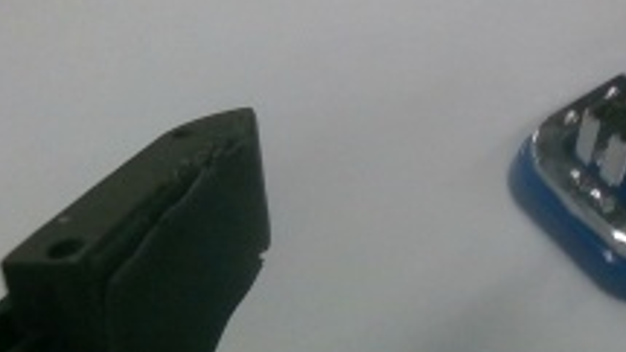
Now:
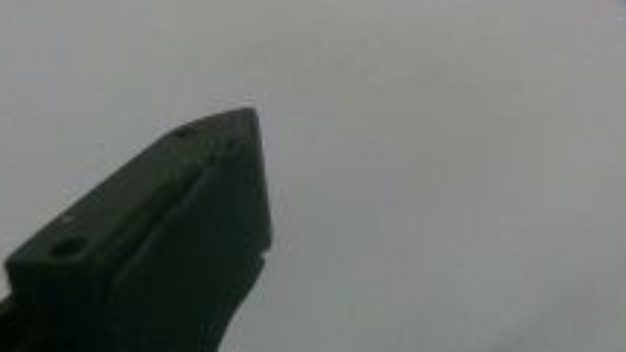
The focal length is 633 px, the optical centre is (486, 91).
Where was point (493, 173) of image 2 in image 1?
out of view
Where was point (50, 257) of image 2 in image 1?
on the gripper
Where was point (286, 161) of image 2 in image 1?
out of view
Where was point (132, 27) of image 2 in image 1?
out of view
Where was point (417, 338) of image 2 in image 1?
out of view
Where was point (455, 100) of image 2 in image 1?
out of view
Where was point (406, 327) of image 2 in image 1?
out of view
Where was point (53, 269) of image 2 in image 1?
on the gripper
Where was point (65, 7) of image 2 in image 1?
out of view
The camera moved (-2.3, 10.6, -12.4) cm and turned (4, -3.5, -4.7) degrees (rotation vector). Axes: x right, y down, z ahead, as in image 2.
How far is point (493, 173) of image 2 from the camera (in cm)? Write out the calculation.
In image 1: out of view, so can't triangulate
Estimated depth: about 19.5 cm
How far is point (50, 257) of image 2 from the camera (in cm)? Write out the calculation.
In image 1: it moves with the camera, so can't triangulate
Estimated depth: about 5.7 cm
